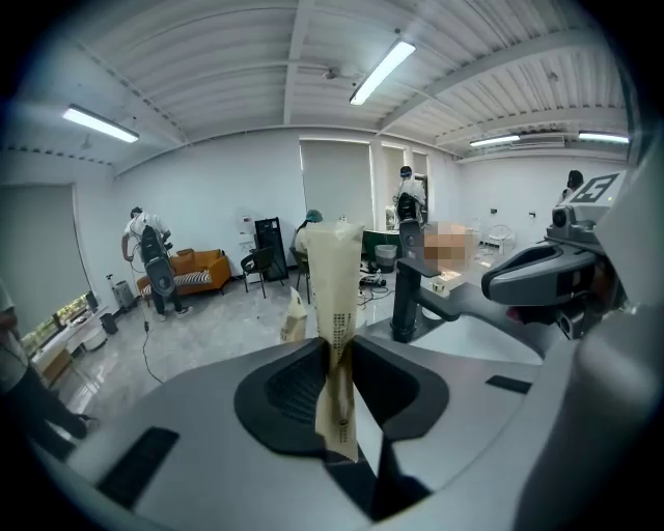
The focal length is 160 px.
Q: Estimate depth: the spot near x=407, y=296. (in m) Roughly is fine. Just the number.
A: 0.3
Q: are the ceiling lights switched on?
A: Yes, the ceiling lights are on.
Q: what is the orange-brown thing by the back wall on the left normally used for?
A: sitting on
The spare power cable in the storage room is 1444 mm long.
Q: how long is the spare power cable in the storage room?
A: 1444 mm
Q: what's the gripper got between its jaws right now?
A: a beige printed packet
